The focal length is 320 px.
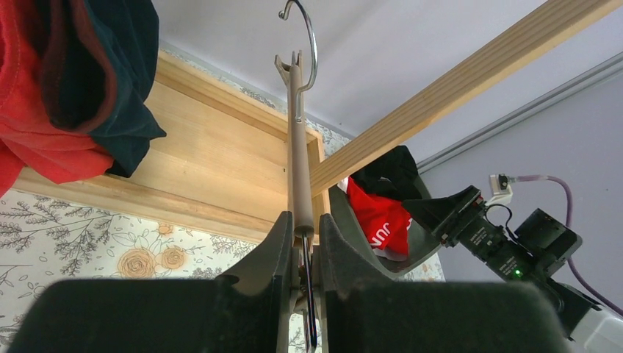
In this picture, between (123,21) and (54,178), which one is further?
(123,21)

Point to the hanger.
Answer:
[297,147]

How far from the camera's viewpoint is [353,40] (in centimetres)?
60.8

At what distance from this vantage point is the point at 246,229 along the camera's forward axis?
43.0 centimetres

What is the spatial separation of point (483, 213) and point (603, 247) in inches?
15.50

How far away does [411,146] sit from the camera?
38.16 inches

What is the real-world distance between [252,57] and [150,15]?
242 mm

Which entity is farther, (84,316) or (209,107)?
(209,107)

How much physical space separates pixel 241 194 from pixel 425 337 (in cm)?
48.1

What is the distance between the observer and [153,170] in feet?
1.366

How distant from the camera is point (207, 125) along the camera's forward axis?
511mm

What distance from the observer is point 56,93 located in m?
0.187

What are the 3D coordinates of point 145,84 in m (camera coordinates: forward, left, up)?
(0.380, 0.203, 0.114)

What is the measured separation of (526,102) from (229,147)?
2.630 feet

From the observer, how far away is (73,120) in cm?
19.5

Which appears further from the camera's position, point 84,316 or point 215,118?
point 215,118

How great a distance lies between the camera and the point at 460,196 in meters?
0.506

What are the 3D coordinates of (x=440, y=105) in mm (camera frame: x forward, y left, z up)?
(399, -162, 93)
